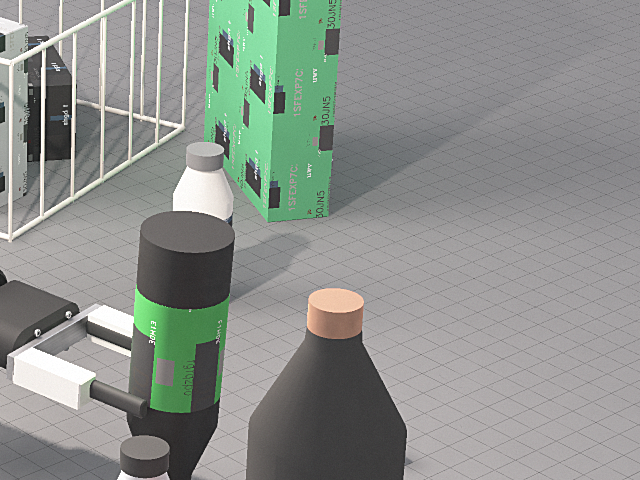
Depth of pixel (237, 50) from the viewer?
2.26 meters.
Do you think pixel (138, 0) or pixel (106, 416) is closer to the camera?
Pixel (106, 416).
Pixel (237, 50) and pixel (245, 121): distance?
0.06 meters.
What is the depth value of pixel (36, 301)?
1.72 meters.
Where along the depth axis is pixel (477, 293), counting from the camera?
2.13 meters.
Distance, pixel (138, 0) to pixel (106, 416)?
0.93 meters.
